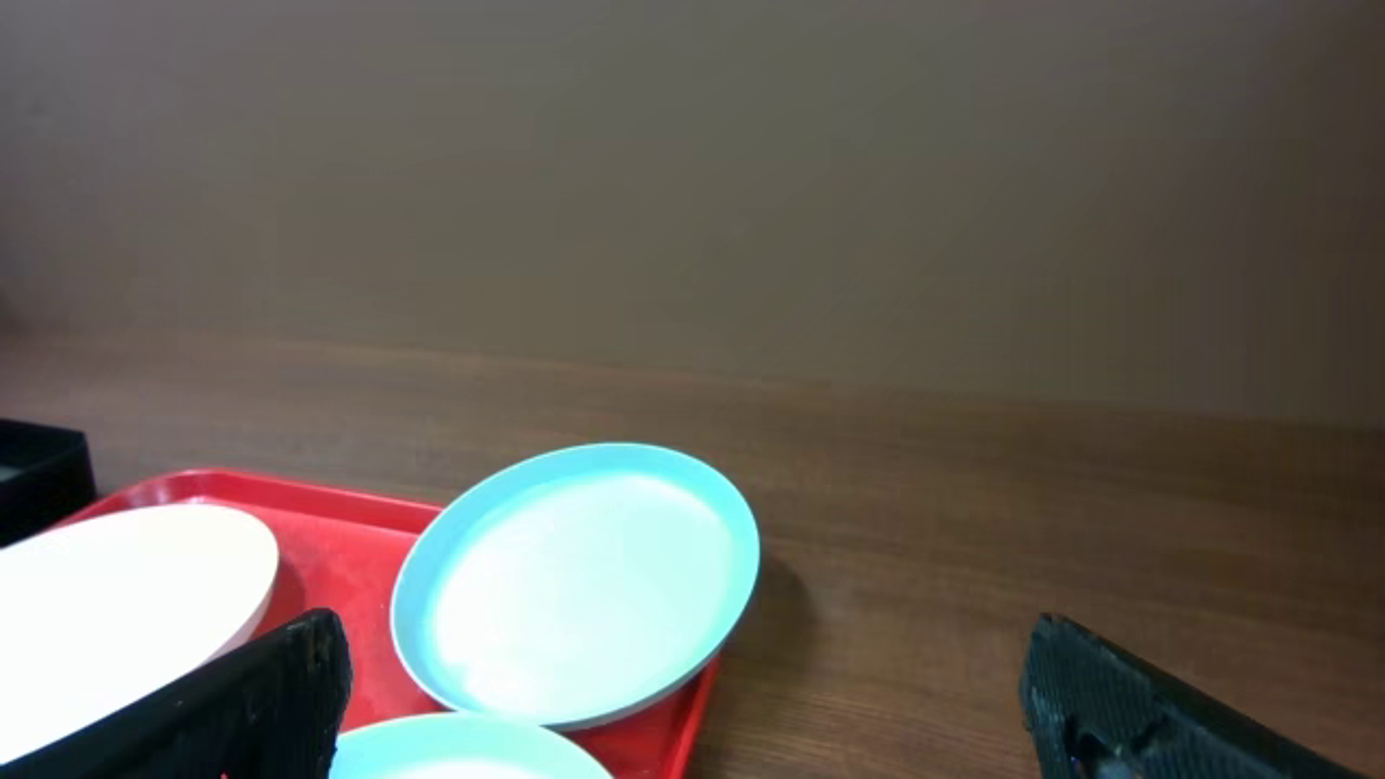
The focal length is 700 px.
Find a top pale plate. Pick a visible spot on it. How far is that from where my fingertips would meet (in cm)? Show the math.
Where the fingertips would meet: pixel (684, 644), depth: about 9.5 cm
Top pale plate: pixel (574, 585), depth: about 37.3 cm
Forward = object depth - fingertip depth = 37.3 - 9.5 = 27.8 cm
Right of the fingertips: about -5.9 cm
Down from the fingertips: about 7.1 cm
Straight-line distance = sqrt(forward^2 + right^2 + down^2) = sqrt(27.8^2 + (-5.9)^2 + 7.1^2) = 29.3 cm
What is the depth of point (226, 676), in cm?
7.2
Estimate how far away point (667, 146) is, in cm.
57.9
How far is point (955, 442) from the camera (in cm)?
53.0
